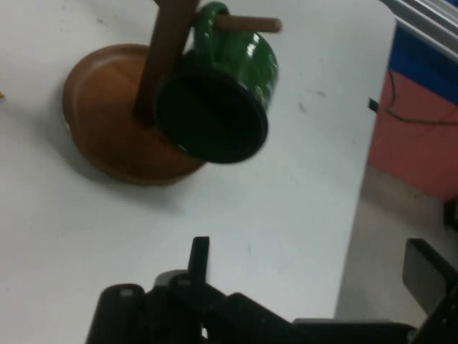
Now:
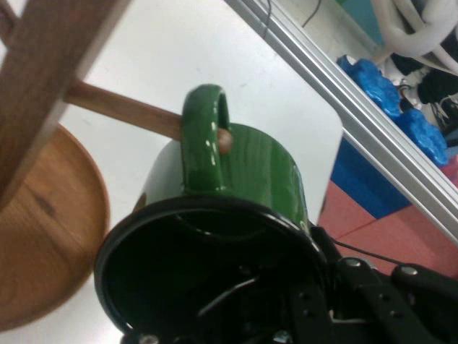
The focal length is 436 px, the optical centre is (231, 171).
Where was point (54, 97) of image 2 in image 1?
[189, 25]
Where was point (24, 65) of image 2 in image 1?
[173, 11]
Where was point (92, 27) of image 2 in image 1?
out of view
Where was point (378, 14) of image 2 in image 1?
out of view
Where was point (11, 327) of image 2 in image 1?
[182, 175]
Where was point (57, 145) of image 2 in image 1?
hidden
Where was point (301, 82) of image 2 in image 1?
out of view
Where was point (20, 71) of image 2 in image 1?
[171, 15]
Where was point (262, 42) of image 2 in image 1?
out of view
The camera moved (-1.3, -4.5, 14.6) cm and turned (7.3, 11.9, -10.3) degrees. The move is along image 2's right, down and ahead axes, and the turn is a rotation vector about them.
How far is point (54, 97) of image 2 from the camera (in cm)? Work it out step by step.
Match in image 1: (189, 25)
Lens distortion: small
Without the rotation = (189, 25) rotated by (-7.3, -11.9, 10.3) degrees = (120, 67)
Disparity in x = 120 - 54 = 66 px
Pixels from centre = 120 - 231 = -111 px
Depth = (focal length * move right - pixels from centre * move ahead) / disparity = (436 * (-1.3) - (-111) * 14.6) / 66 = (-566.8 - (-1620.6)) / 66 = 1053.8 / 66 = 16.0 cm
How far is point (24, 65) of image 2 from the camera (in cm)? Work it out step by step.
Match in image 1: (173, 11)
Lens distortion: small
Without the rotation = (173, 11) rotated by (-7.3, -11.9, 10.3) degrees = (107, 50)
Disparity in x = 107 - 24 = 83 px
Pixels from centre = 107 - 231 = -124 px
Depth = (focal length * move right - pixels from centre * move ahead) / disparity = (436 * (-1.3) - (-124) * 14.6) / 83 = (-566.8 - (-1810.4)) / 83 = 1243.6 / 83 = 15.0 cm
